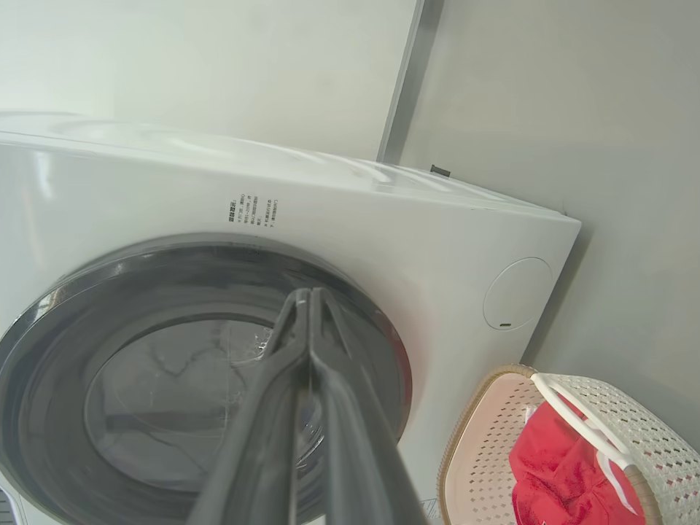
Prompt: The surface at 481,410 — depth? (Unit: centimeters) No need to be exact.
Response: 48 cm

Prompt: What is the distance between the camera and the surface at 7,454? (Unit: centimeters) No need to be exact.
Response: 32 cm

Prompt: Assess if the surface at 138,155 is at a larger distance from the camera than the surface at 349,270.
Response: No

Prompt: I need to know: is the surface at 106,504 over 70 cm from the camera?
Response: No

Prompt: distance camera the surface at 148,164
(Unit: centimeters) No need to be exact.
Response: 28 cm

